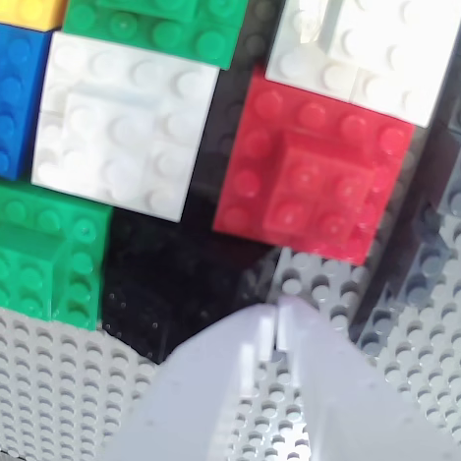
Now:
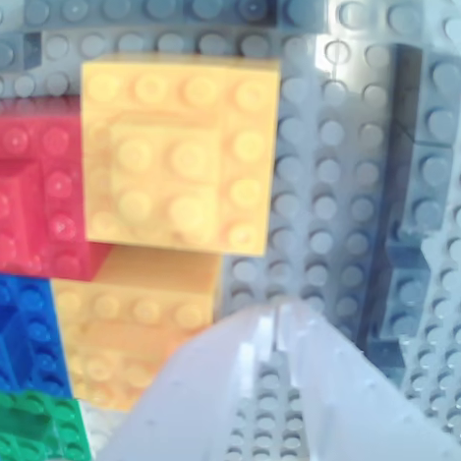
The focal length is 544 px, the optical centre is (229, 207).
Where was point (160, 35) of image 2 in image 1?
out of view
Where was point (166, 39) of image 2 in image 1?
out of view
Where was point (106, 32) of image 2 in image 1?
out of view
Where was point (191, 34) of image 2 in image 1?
out of view
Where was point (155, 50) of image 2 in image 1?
out of view
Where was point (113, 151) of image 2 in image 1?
moved
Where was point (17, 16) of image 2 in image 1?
out of view
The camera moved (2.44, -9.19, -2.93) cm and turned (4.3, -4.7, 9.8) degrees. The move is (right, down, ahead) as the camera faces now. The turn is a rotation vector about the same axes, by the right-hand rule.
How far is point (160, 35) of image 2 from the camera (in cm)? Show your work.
Same point in image 1: out of view, so can't triangulate
Depth by eye ≈ 9.9 cm
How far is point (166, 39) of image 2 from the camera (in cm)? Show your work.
Same point in image 1: out of view, so can't triangulate
Depth by eye ≈ 9.9 cm
